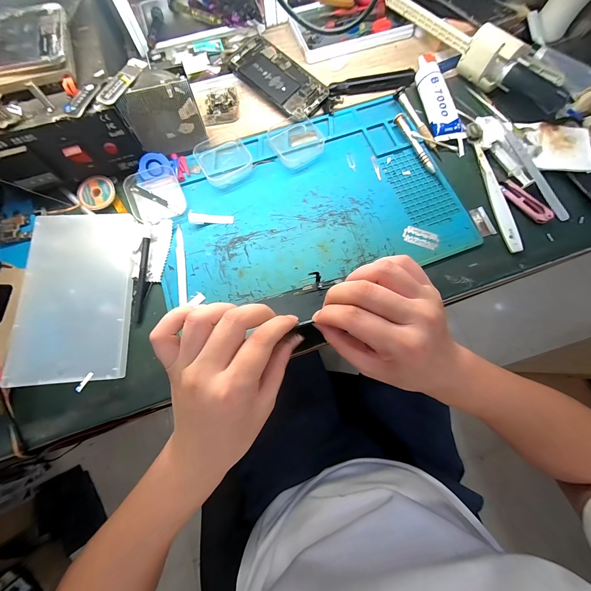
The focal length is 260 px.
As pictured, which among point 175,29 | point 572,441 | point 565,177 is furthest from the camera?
point 175,29

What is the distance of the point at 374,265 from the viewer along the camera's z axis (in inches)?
7.80

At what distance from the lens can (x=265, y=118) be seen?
0.368 m

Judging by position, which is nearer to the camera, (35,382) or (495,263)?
(35,382)

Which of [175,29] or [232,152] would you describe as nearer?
[232,152]

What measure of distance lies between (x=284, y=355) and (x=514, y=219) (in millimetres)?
319

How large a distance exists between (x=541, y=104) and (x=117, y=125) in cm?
51.8

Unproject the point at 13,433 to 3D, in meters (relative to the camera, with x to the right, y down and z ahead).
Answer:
(-0.278, 0.136, 0.253)

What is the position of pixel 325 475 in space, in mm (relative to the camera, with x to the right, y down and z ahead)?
(43, 260, 372)

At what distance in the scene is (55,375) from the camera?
0.843ft

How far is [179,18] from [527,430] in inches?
28.97

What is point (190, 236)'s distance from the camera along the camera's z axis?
0.316 meters

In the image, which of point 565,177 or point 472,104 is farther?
point 472,104

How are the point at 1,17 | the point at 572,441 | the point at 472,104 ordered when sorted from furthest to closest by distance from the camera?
the point at 472,104 > the point at 1,17 > the point at 572,441

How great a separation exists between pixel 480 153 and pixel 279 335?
0.360 metres

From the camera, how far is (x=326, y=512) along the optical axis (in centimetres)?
30.5

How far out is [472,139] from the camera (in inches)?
13.46

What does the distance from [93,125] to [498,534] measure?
1.394 metres

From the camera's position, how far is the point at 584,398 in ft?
2.368

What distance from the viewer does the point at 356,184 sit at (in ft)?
1.098

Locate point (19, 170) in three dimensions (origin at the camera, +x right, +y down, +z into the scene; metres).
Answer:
(-0.306, -0.139, 0.286)

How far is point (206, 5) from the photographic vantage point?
1.356 feet

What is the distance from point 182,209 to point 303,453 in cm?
43.1
